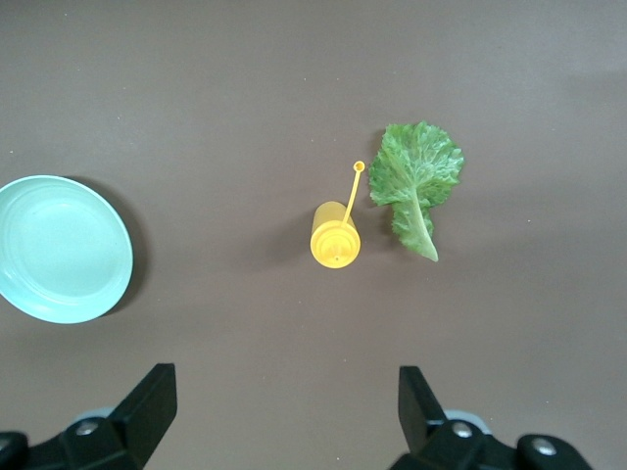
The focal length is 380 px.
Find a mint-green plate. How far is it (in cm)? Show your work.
Pixel: (66, 250)
Edge pixels: (66, 178), (66, 322)
Size in the image = 322 - 178 = 144 px
Real size ≈ 19.6 cm
Distance = focal length * real size / size in the image = 380 * 19.6 / 144 = 51.7 cm
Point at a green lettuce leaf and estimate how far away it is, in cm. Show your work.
Pixel: (414, 170)
Edge pixels: (397, 234), (428, 125)
Size in the image = sqrt((428 - 397)^2 + (234 - 125)^2) = 113 px
Real size ≈ 14.0 cm
Distance = focal length * real size / size in the image = 380 * 14.0 / 113 = 47.1 cm
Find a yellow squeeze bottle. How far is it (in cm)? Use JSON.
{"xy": [336, 244], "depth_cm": 35.0}
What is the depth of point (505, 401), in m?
0.555
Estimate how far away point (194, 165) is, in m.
0.484
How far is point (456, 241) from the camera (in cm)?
50.2
